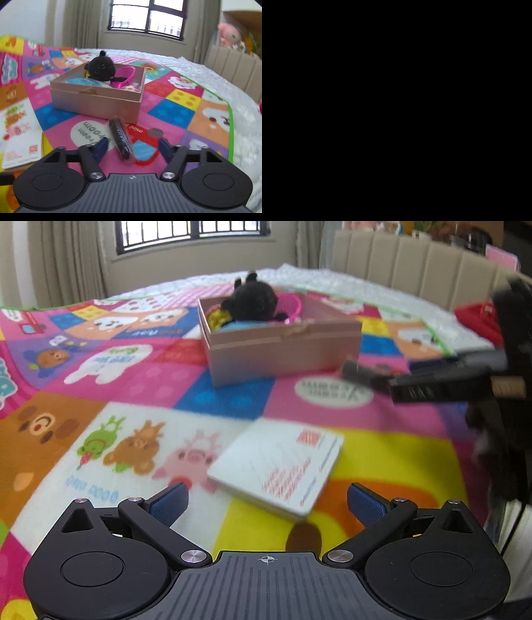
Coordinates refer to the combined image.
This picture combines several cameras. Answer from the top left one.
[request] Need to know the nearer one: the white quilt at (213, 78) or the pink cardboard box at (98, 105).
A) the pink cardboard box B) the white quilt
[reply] A)
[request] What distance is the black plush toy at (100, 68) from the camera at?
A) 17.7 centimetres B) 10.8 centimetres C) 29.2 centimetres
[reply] C)
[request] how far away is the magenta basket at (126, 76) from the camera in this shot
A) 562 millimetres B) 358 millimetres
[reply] B)
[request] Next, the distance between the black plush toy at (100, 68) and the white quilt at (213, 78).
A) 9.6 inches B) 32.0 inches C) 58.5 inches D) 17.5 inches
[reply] B)
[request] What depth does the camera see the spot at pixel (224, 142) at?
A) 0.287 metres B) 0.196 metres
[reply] B)
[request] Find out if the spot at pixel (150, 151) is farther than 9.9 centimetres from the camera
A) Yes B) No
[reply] A)
